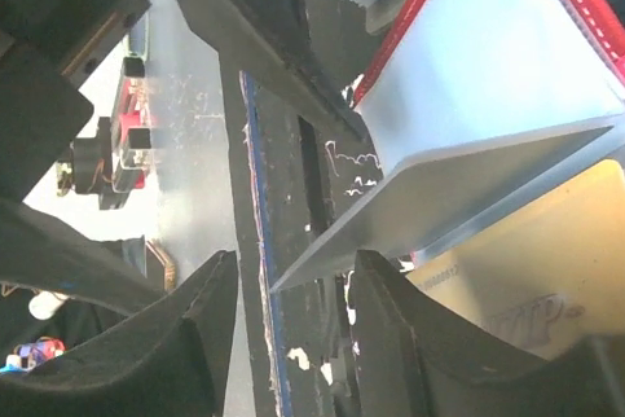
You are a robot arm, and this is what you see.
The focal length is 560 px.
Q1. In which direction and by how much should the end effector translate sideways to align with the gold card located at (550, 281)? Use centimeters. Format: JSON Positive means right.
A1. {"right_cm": 5.6}

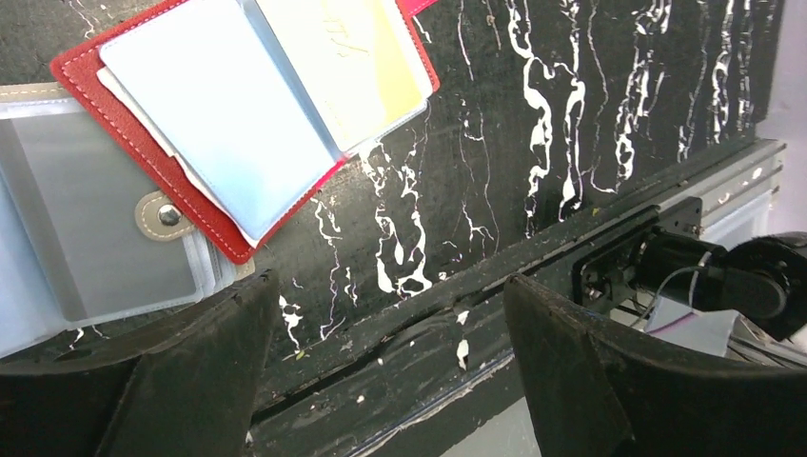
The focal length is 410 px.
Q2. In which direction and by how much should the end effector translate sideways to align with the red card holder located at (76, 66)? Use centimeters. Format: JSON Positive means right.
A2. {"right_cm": -11.0}

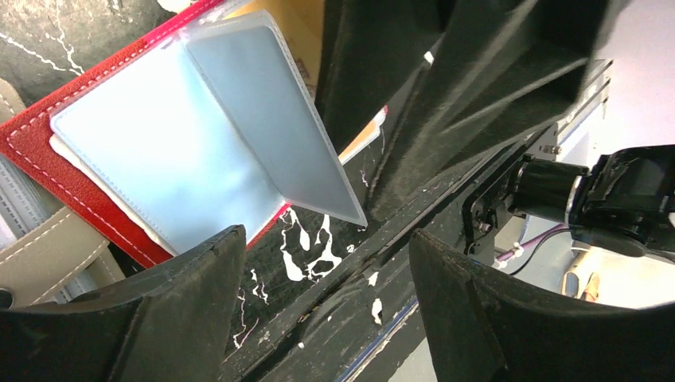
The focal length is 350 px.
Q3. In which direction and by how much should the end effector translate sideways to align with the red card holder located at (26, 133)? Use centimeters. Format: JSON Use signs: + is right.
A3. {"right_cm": -9.0}

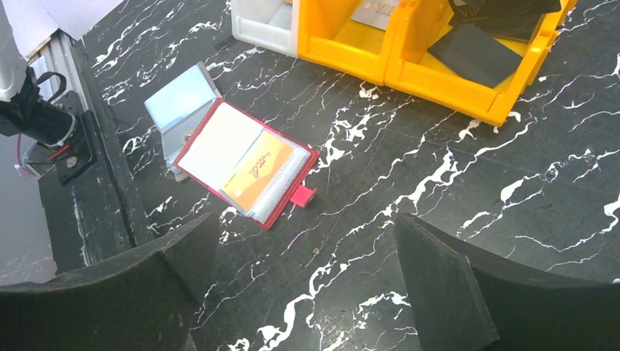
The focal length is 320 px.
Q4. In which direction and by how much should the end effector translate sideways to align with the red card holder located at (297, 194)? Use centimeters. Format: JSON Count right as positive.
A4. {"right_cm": -1.0}

